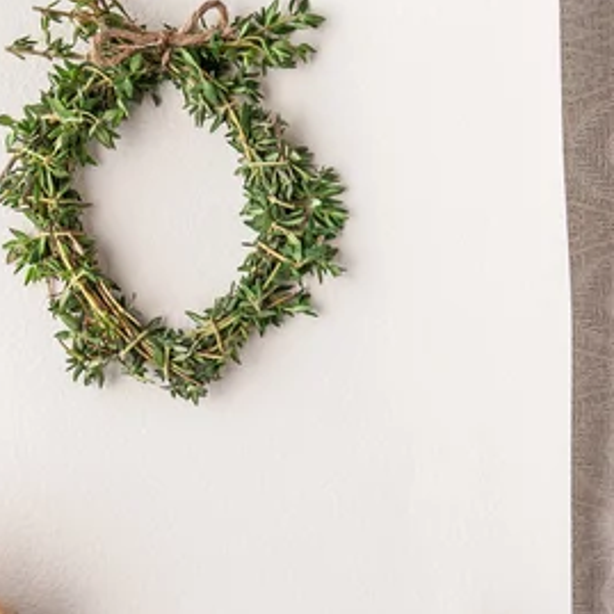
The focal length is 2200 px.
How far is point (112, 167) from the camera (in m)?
0.595
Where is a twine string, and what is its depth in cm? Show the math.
Pixel: (156, 39)
Opposite edges: (92, 49), (229, 21)
Size in pixels = √((229 − 92)² + (49 − 21)²) = 140 px
Real size ≈ 3.7 cm
Distance from the camera = focal length × real size ÷ size in pixels = 2200 × 3.7 ÷ 140 = 58.1 cm
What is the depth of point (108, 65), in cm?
58.1
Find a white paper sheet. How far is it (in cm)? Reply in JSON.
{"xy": [208, 494], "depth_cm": 59.7}
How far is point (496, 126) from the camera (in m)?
0.591
